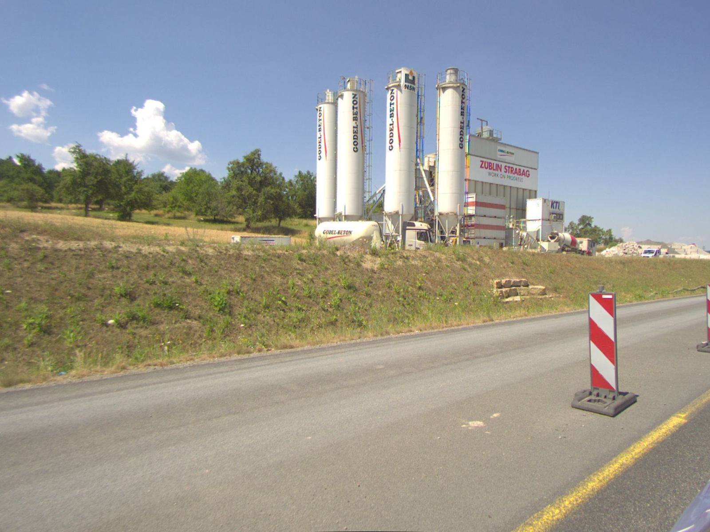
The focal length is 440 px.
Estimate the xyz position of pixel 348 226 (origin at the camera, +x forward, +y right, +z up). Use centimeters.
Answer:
(3751, -56, 321)

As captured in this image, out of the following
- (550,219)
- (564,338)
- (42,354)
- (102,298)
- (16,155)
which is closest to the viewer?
(42,354)

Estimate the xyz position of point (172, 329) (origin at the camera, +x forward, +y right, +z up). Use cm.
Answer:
(939, -380, -128)

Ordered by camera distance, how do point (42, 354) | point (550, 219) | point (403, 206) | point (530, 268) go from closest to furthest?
point (42, 354) < point (530, 268) < point (403, 206) < point (550, 219)

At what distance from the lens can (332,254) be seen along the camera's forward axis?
15.5m

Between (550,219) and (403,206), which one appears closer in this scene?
(403,206)

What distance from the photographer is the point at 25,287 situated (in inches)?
359

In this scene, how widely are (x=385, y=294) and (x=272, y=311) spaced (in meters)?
4.43

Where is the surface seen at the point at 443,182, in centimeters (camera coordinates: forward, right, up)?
(4138, 845, 764)

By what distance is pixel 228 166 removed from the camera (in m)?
67.8

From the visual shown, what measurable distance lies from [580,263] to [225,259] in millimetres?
22574

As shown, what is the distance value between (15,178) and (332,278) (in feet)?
299

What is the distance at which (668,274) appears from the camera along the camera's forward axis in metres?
34.1

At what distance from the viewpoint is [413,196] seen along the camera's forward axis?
41998 millimetres

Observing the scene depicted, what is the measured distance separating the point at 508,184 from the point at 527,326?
182 feet

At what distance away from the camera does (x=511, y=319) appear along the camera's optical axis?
38.8 ft

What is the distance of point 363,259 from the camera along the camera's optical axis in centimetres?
1604

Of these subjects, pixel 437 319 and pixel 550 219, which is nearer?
pixel 437 319

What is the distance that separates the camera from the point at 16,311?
858 centimetres

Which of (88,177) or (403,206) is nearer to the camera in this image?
(403,206)

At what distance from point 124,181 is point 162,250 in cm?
6284

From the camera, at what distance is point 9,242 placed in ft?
32.6

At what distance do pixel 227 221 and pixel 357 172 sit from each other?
40818 mm
